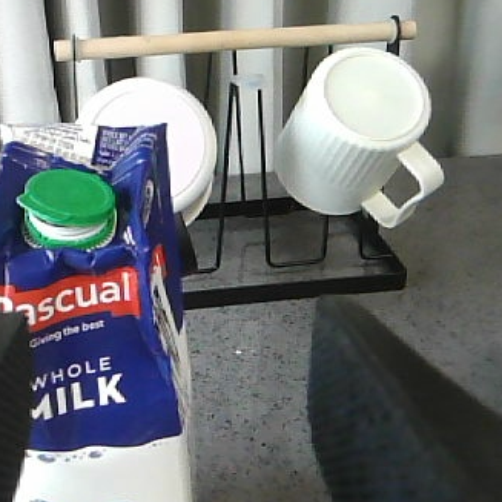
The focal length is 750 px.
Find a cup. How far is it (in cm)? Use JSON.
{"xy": [359, 118], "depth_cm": 44.9}
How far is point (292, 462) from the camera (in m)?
0.390
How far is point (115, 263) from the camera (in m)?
0.243
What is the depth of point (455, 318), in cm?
49.6
